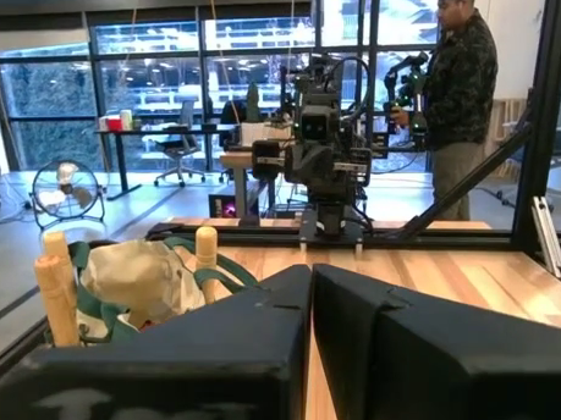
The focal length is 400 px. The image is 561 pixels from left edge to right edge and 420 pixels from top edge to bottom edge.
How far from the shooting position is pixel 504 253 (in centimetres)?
73.9

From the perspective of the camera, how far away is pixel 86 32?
4.672 m

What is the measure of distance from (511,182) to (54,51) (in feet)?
17.758

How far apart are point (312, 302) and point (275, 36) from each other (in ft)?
15.530

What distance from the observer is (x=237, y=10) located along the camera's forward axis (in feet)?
14.522

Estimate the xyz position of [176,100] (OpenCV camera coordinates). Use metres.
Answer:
(-1.221, -1.283, 4.642)

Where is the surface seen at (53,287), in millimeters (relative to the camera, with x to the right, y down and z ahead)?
(-154, 53, 264)

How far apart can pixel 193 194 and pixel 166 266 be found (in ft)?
13.496

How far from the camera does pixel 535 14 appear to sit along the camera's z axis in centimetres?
366.6

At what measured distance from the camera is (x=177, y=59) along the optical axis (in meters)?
4.594

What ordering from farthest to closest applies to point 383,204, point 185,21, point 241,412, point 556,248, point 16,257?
point 185,21
point 383,204
point 16,257
point 556,248
point 241,412

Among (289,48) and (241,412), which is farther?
(289,48)

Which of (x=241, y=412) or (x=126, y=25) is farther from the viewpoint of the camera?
(x=126, y=25)

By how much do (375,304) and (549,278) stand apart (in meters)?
0.715

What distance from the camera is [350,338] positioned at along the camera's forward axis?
6.8 centimetres

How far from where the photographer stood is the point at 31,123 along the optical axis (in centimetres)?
491.1

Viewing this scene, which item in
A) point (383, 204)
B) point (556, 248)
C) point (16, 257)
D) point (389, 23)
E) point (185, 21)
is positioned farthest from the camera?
point (185, 21)

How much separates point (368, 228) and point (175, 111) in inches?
168.26

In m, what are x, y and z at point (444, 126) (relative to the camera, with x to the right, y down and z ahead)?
(0.790, -0.404, 1.922)

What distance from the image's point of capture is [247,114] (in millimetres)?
2320

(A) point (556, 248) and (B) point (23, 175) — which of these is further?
(B) point (23, 175)

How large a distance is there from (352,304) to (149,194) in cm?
463.3

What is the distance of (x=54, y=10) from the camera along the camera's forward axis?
15.247 ft
